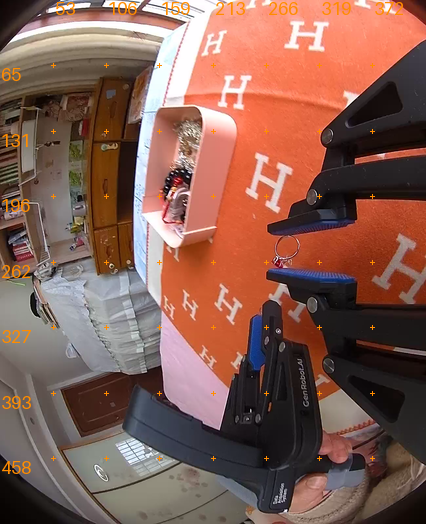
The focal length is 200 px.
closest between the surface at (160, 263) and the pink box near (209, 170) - The pink box near (209, 170)
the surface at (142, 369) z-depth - 241.1 centimeters
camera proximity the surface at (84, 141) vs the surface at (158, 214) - The surface at (158, 214)
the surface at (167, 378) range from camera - 140.2 centimeters
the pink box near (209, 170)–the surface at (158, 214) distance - 18.7 centimeters
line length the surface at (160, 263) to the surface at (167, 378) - 138.3 centimeters
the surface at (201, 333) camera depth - 43.9 centimeters
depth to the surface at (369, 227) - 15.4 centimeters
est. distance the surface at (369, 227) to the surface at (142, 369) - 312.9 centimeters
